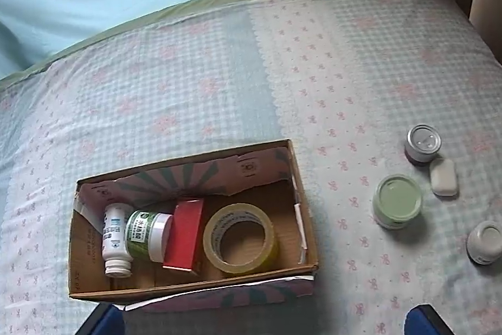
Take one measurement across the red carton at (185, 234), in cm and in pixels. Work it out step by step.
True span ≈ 10.0 cm
Endpoints: (178, 269), (193, 199)
Span in pixels = √((193 − 178)² + (269 − 199)²) = 72 px
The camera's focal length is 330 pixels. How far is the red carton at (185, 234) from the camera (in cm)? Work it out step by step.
Distance = focal length × true span ÷ span in pixels = 330 × 10.0 ÷ 72 = 45.8 cm
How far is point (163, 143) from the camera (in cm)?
54.9
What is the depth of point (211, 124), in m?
0.548
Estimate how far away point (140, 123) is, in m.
0.576
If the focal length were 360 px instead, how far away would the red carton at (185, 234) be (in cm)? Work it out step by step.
Distance = focal length × true span ÷ span in pixels = 360 × 10.0 ÷ 72 = 50.0 cm
